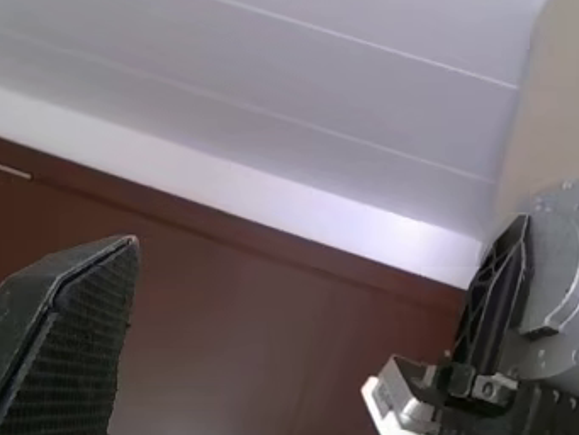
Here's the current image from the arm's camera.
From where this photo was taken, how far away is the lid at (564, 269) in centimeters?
Somewhere near 25.4 centimeters.
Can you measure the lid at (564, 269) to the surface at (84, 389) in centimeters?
roughly 21.6 centimeters
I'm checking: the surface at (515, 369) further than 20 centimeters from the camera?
Yes.
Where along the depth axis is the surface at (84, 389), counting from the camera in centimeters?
Somewhere near 8.2 centimeters.
